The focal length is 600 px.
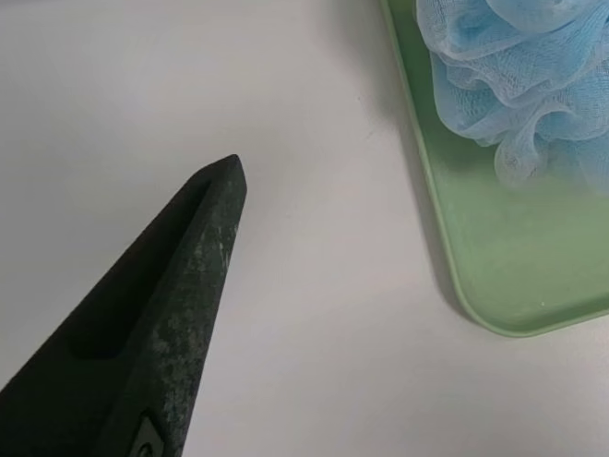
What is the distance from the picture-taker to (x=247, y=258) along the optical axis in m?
0.31

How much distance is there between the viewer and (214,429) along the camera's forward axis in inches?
12.23

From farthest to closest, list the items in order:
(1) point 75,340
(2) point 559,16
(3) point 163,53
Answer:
(3) point 163,53 → (2) point 559,16 → (1) point 75,340

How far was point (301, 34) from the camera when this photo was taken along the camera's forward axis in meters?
0.31

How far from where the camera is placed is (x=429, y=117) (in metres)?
0.30

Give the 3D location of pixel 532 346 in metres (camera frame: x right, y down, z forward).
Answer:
(0.118, 0.062, 0.296)

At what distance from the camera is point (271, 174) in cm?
31.1

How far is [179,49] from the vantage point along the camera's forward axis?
1.039 ft

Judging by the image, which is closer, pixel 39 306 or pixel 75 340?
pixel 75 340

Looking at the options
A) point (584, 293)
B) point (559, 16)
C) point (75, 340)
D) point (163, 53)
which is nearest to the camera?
point (75, 340)

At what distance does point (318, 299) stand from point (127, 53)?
158 mm

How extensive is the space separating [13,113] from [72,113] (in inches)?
1.12

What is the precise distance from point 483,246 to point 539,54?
0.12 meters

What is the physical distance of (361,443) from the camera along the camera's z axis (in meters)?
0.30

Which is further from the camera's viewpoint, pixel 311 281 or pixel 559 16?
pixel 311 281

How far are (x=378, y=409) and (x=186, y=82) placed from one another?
0.19m

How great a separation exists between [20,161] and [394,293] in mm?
197

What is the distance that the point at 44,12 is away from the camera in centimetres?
32.3

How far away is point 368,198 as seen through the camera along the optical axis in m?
0.31

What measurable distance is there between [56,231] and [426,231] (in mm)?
183

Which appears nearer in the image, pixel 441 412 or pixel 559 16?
pixel 559 16

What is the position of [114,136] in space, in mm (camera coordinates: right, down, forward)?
(-93, -47, 319)

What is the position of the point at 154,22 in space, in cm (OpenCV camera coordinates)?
(-7.5, -10.6, 31.8)
